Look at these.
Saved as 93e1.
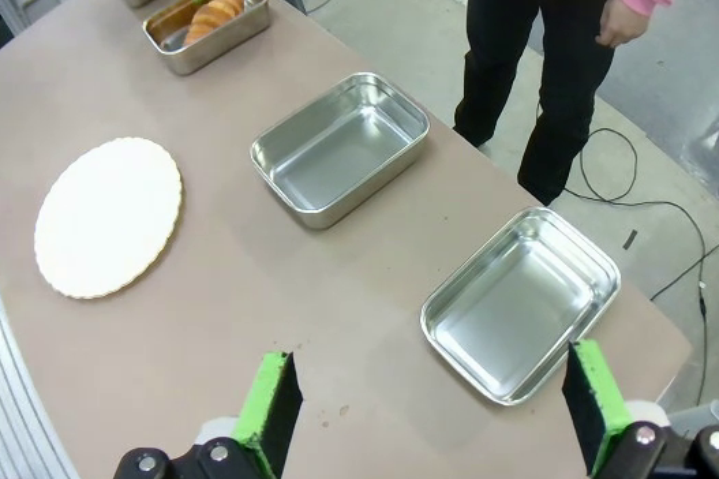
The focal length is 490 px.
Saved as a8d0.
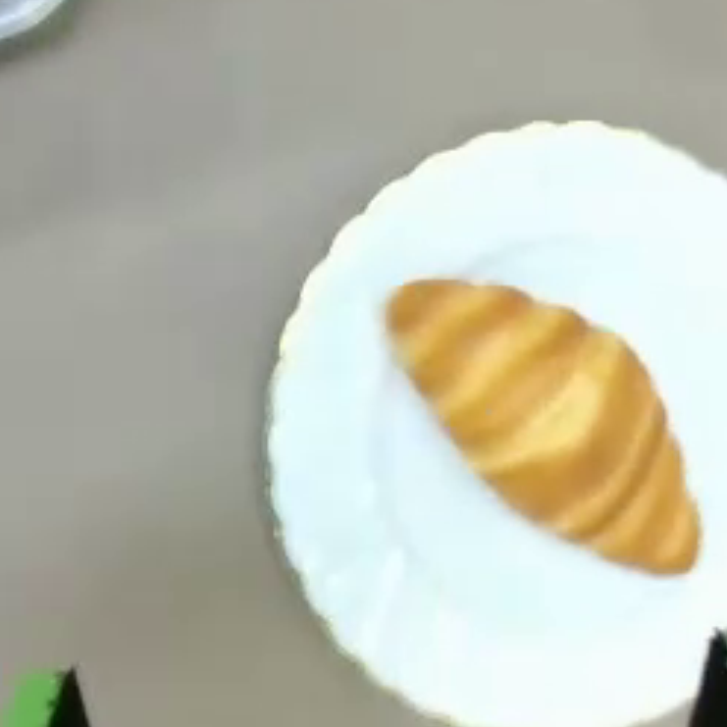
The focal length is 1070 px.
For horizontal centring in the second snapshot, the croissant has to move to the left.
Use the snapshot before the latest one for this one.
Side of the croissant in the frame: left.
